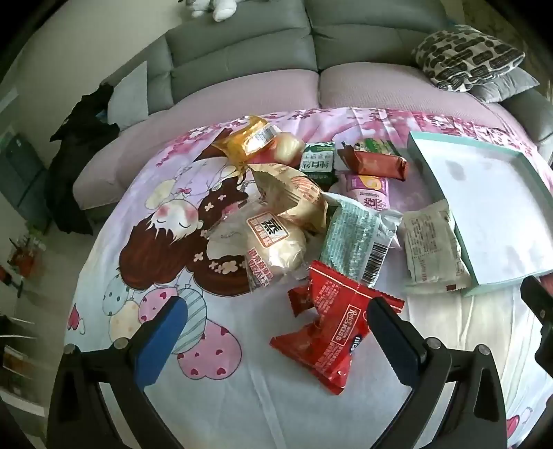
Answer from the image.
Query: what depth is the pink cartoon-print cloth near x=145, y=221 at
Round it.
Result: 29 centimetres
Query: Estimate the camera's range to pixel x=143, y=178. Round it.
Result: 37 centimetres
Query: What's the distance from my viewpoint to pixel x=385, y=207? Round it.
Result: 18 centimetres
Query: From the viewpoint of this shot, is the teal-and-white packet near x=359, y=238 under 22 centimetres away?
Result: Yes
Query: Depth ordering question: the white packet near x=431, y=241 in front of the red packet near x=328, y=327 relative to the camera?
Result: No
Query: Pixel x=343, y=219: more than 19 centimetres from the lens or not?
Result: No
